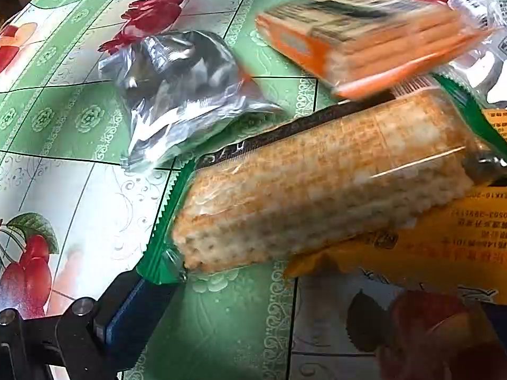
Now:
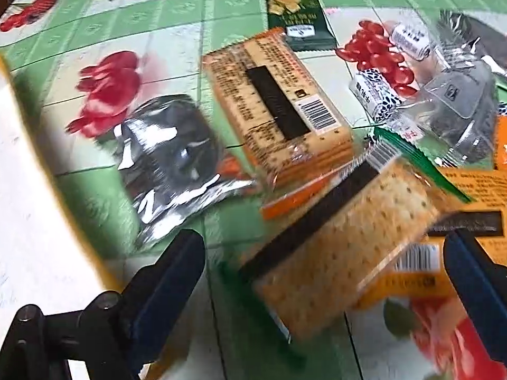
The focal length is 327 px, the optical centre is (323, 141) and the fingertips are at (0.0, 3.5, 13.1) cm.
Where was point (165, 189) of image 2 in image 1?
[167, 102]
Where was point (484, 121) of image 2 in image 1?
out of view
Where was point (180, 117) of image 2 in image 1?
[199, 43]
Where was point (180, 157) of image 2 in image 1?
[192, 76]
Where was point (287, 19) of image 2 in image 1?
out of view
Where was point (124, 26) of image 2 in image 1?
out of view
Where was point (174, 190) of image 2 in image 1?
[177, 105]
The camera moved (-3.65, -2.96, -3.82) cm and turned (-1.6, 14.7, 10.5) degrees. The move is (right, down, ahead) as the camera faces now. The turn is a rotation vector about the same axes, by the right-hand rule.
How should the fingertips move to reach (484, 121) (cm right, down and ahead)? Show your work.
Same point in image 1: out of view, so can't triangulate
Depth ≈ 18.2 cm
Right of the camera ≈ 9.8 cm
Down from the camera ≈ -1.2 cm
From the fingertips = (right, down, depth) − fingertips = (9.8, -1.2, 18.2) − (0.0, 3.5, 13.1) = (9.8, -4.7, 5.1) cm
Is that point where the fingertips would close? no
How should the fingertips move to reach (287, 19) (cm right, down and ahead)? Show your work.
Same point in image 1: out of view, so can't triangulate
Depth ≈ 24.7 cm
Right of the camera ≈ -2.9 cm
Down from the camera ≈ -9.7 cm
From the fingertips = (right, down, depth) − fingertips = (-2.9, -9.7, 24.7) − (0.0, 3.5, 13.1) = (-2.9, -13.2, 11.6) cm
Is that point where the fingertips would close? no
